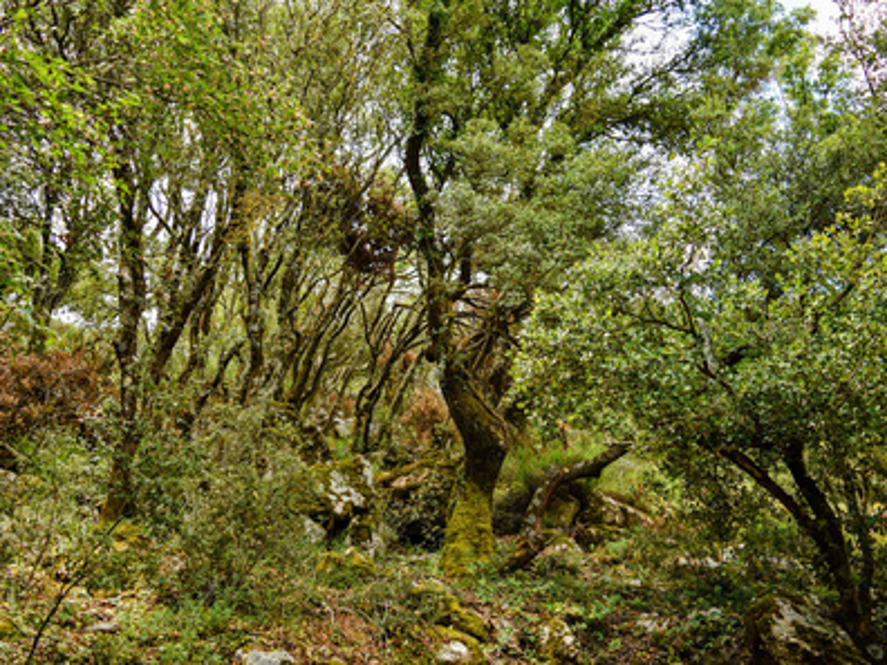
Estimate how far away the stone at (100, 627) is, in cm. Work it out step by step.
Edges: (84, 628), (119, 628)
Physical span: about 31.8 cm
Span in the image = 119 - 84 = 35 px
Focal length: about 500 px
Depth = focal length * physical span / span in the image = 500 * 31.8 / 35 = 454.3 cm
